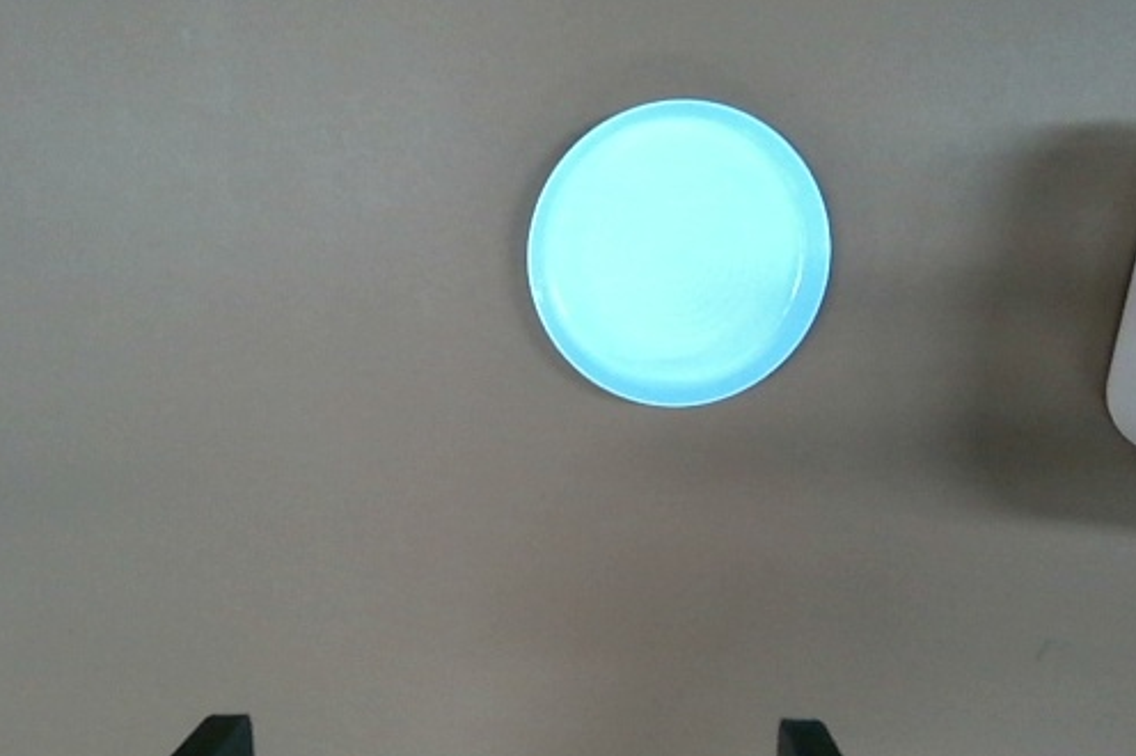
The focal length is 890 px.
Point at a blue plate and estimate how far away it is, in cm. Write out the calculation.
Position in the image: (679, 239)
Edges: (679, 101), (679, 406)
Span in the image = 406 − 101 = 305 px
True span ≈ 18.6 cm
Depth = focal length × true span ÷ span in the image = 890 × 18.6 ÷ 305 = 54.3 cm
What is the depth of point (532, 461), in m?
0.60
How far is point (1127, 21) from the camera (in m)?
0.53
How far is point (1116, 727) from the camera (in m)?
0.64
